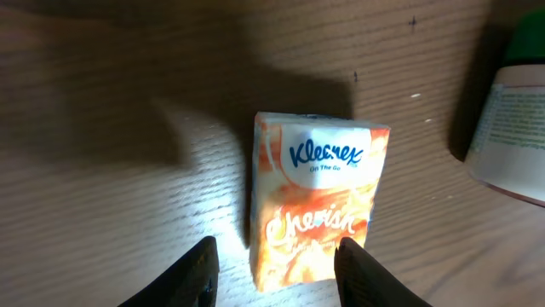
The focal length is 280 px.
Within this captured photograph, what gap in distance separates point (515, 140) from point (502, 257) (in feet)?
0.468

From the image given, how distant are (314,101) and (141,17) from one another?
0.253ft

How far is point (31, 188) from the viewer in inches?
4.16

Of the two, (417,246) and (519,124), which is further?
(417,246)

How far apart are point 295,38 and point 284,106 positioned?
0.029 m

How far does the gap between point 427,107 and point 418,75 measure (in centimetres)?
1.9

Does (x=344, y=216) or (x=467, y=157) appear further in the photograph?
(x=467, y=157)

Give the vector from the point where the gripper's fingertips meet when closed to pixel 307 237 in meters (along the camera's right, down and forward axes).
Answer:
(0.014, -0.001, 0.014)

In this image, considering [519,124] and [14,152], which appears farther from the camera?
[519,124]

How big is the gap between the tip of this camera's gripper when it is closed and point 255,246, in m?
0.020

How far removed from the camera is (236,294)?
5.89 inches

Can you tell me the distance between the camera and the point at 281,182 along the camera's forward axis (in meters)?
0.101

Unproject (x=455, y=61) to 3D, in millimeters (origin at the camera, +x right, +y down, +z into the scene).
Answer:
(96, -49, 145)

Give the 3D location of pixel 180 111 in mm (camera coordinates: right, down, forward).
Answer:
(-38, -17, 113)

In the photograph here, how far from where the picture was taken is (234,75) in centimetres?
11.5

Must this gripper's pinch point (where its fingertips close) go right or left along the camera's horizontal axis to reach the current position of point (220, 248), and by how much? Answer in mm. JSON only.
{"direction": "left", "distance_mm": 26}

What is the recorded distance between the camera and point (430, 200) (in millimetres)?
172

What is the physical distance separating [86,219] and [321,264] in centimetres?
10.0

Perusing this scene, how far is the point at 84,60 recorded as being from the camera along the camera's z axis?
98 millimetres

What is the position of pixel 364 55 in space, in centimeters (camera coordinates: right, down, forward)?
(4.2, -4.6, 12.9)

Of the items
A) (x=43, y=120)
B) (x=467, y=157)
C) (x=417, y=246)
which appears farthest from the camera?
(x=417, y=246)

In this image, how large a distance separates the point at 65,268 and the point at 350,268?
0.121 m

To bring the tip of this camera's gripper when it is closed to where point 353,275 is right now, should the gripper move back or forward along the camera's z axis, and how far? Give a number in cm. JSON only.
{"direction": "back", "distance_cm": 2.2}

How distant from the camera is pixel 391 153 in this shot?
0.497ft

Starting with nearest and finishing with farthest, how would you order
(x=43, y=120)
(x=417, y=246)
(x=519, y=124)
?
(x=43, y=120) → (x=519, y=124) → (x=417, y=246)

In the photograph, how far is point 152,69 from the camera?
4.16 inches

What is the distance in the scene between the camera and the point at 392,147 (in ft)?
0.495
